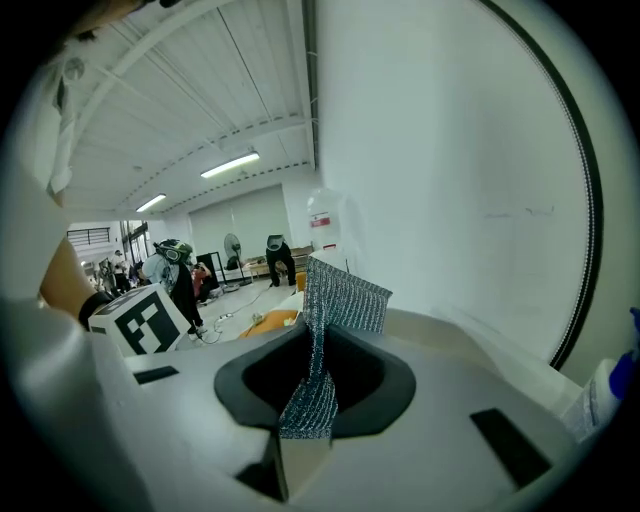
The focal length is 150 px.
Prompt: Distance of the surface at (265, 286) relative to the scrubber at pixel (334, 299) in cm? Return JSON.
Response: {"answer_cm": 350}

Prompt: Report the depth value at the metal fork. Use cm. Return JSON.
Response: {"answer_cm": null}

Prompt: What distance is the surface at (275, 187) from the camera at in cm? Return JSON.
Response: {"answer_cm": 384}

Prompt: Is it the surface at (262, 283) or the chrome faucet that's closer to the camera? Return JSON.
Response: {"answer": null}

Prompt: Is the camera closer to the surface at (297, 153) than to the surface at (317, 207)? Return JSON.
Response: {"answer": false}

